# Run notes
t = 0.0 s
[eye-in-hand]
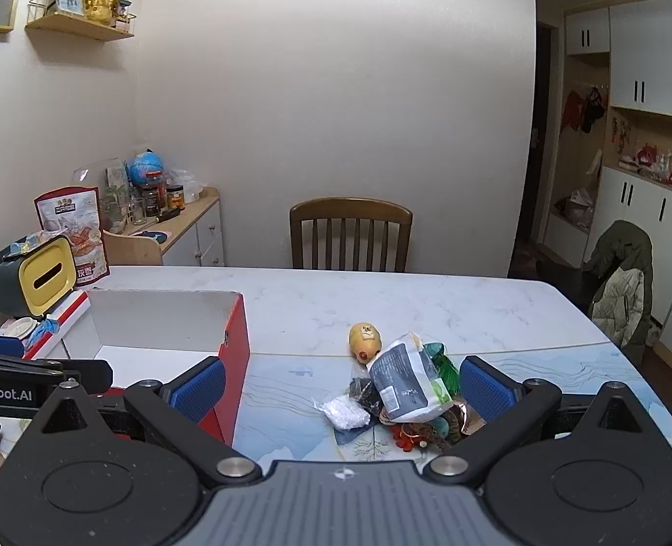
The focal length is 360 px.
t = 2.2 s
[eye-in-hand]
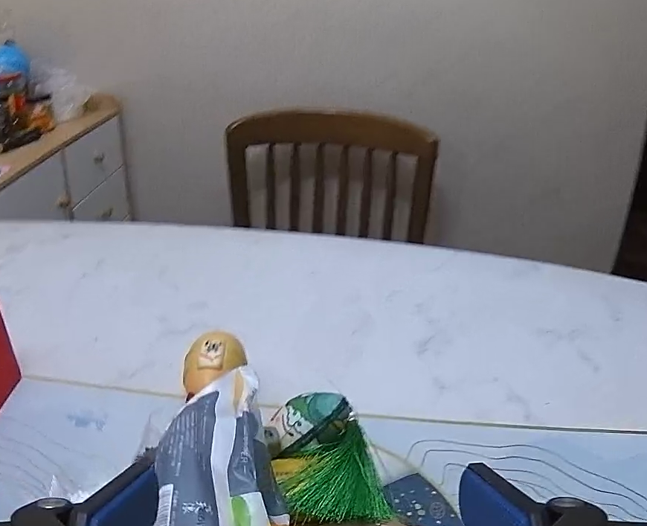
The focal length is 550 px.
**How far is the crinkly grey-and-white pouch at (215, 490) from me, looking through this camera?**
0.8 ft

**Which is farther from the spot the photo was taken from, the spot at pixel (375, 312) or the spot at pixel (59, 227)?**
The spot at pixel (59, 227)

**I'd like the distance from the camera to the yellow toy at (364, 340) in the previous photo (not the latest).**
1.7 ft

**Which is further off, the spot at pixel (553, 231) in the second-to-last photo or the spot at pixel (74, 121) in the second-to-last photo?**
The spot at pixel (553, 231) in the second-to-last photo

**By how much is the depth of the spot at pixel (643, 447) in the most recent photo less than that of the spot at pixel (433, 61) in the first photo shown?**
2.6 ft

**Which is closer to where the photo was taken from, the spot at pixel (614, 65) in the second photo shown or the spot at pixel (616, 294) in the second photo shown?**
The spot at pixel (616, 294) in the second photo shown

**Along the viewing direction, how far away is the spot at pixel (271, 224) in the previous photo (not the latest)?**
4.7 ft

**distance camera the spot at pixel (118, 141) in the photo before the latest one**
3.6 ft

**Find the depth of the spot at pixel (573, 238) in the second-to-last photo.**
8.2 ft

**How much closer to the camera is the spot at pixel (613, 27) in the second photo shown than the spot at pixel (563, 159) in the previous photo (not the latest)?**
5.2 ft

